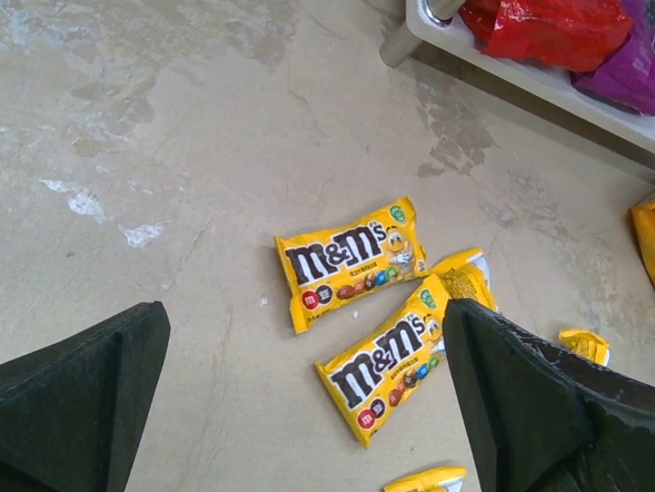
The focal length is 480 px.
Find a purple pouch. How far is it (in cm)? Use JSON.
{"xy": [649, 77], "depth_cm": 43.4}
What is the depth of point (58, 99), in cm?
28.7
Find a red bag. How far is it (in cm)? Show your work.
Pixel: (545, 16)
Edges: (460, 15), (627, 15)
Size in the image = 627 - 460 = 167 px
Actual size ≈ 13.3 cm
Depth = focal length × actual size / size in the image = 480 × 13.3 / 167 = 38.2 cm
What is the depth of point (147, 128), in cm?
30.9
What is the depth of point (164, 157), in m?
0.31
